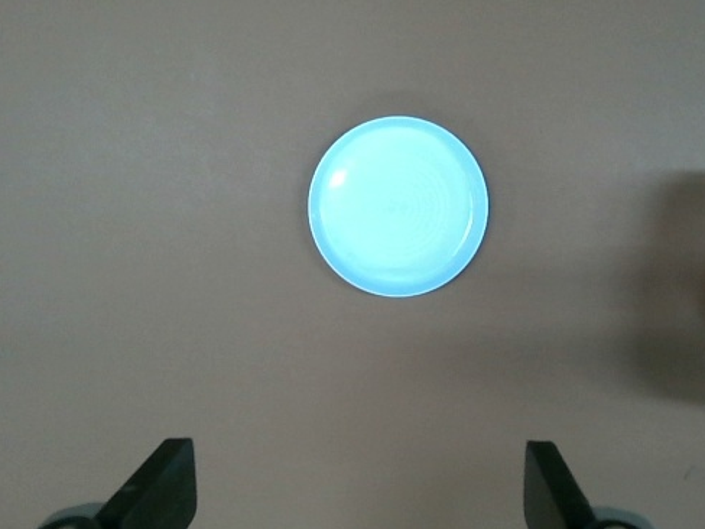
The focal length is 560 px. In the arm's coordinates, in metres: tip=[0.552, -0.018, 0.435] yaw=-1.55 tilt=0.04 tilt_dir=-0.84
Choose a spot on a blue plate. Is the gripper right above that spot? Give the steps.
Blue plate: pixel (398, 190)
Going straight down, the gripper lands at: (373, 295)
Gap right in the picture ≈ 0.027 m
Gap up in the picture ≈ 0.110 m
Picture right, in the arm's axes = (cos(yaw), sin(yaw)) = (cos(-1.55), sin(-1.55)) = (0.021, -1.000)
Picture up, in the arm's axes = (-sin(yaw), cos(yaw)) = (1.000, 0.021)
Move = gap right × picture right + gap up × picture up = 0.027 × (0.021, -1.000) + 0.110 × (1.000, 0.021) = (0.111, -0.025) m
Goal = tip + move = (0.552, -0.018) + (0.111, -0.025) = (0.663, -0.043) m
Distance to move = √(0.111² + (-0.025)²) = 0.114 m
Lined up (within 0.02 m)? 0.114 ≥ 0.02, so no
